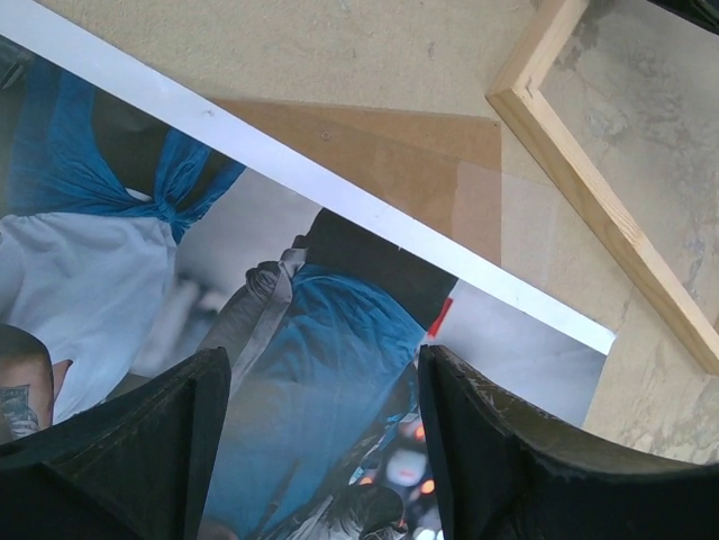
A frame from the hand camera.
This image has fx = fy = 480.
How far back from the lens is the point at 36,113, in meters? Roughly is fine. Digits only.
0.16
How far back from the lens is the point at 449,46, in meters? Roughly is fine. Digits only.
0.25
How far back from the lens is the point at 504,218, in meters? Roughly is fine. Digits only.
0.28
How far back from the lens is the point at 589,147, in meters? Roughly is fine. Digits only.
0.32
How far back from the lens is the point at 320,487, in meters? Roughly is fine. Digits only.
0.23
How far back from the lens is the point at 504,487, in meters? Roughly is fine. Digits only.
0.08
